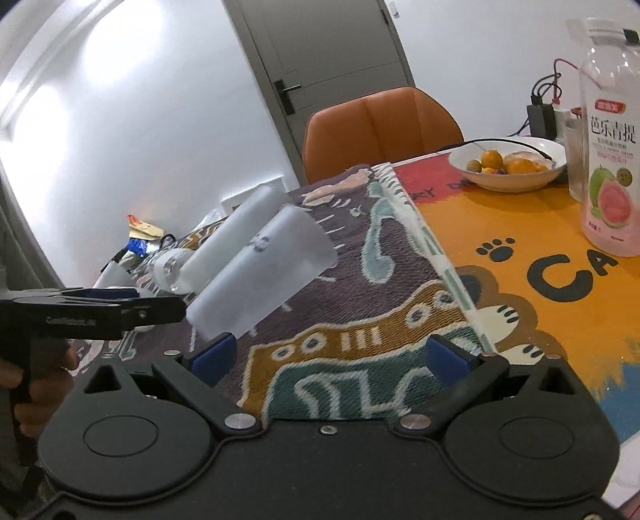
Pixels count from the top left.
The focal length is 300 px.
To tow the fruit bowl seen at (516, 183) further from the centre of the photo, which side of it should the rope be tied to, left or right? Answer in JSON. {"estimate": "right"}
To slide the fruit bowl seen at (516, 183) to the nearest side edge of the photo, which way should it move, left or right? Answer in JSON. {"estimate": "right"}
